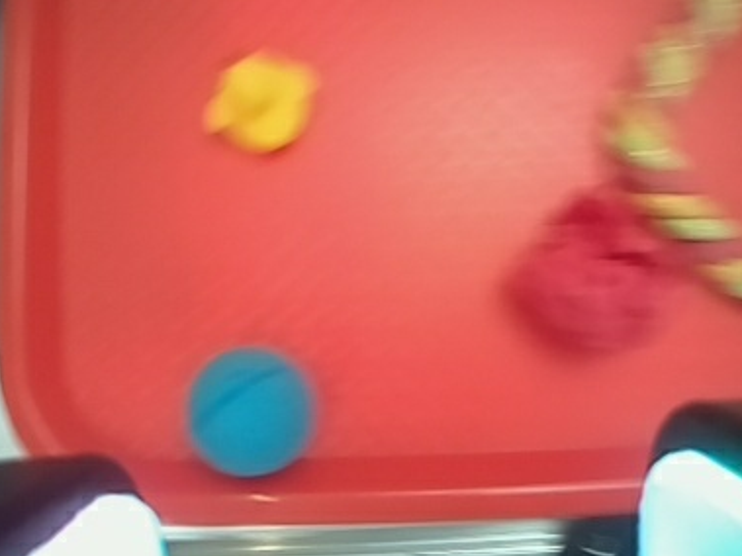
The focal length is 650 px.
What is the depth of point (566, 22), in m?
0.240
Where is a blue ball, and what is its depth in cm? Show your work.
Position in the image: (253, 406)
Edges: (252, 349), (252, 476)
Size in pixels = 476 - 349 = 127 px
Physical size ≈ 3.9 cm
Distance from the camera = focal length * physical size / size in pixels = 650 * 3.9 / 127 = 20.0 cm
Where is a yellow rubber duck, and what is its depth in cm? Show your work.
Position in the image: (261, 102)
Edges: (220, 81), (307, 122)
Size in pixels = sqrt((307 - 220)^2 + (122 - 81)^2) = 96 px
Physical size ≈ 3.2 cm
Distance from the camera = focal length * physical size / size in pixels = 650 * 3.2 / 96 = 21.7 cm
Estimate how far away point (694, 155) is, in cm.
23.7
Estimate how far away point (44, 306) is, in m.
0.225
